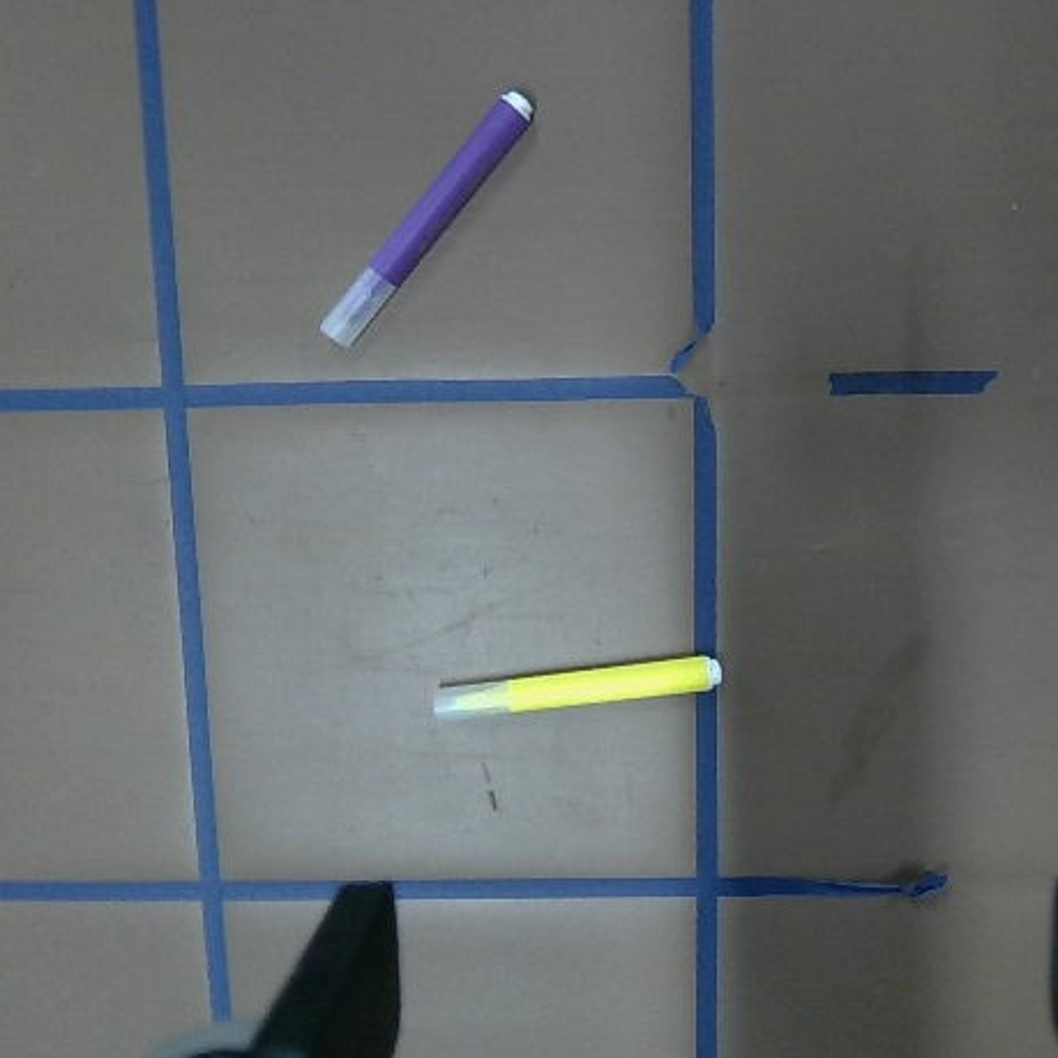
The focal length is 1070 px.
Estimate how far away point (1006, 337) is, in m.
0.471
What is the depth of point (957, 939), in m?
0.512
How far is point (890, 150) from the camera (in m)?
0.461
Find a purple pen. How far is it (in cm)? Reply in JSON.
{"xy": [510, 114], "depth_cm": 45.4}
